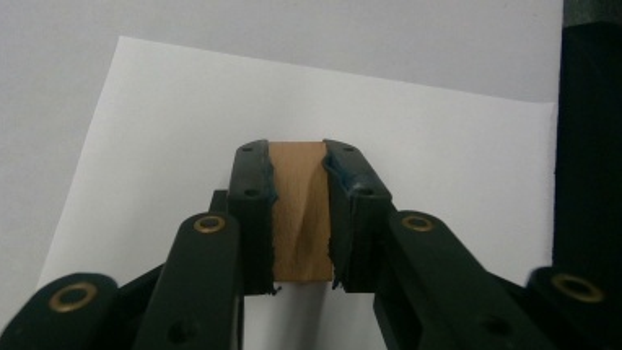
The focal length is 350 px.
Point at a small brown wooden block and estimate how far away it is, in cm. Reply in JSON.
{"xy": [302, 205], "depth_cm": 10.0}
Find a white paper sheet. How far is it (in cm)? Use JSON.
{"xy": [458, 147], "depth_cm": 11.4}
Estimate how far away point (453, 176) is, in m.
0.112
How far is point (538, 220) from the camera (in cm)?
10.8
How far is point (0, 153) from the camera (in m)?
0.117
